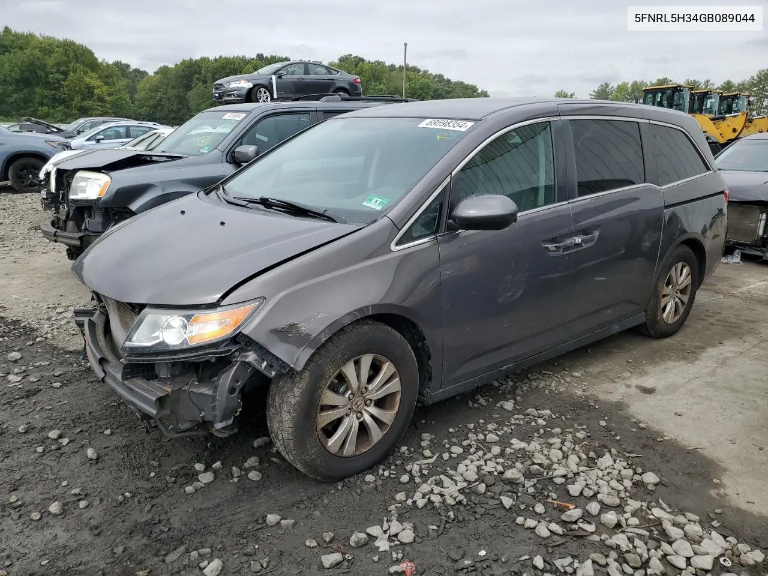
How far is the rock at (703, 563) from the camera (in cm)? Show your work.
Opposite edges: (689, 561), (714, 561)
True size ≈ 9.6 cm
Size in pixels = 714 - 689 = 25 px
Focal length ≈ 610 px
Distance = focal length × true size / size in pixels = 610 × 9.6 / 25 = 234.2 cm
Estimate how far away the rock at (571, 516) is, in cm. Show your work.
Opposite edges: (560, 518), (582, 511)
True size ≈ 10.0 cm
Size in pixels = √((582 - 560)² + (518 - 511)²) = 23 px
Distance = focal length × true size / size in pixels = 610 × 10.0 / 23 = 265.2 cm
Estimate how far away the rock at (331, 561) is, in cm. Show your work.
Opposite edges: (321, 562), (344, 558)
True size ≈ 9.2 cm
Size in pixels = √((344 - 321)² + (562 - 558)²) = 23 px
Distance = focal length × true size / size in pixels = 610 × 9.2 / 23 = 244.0 cm
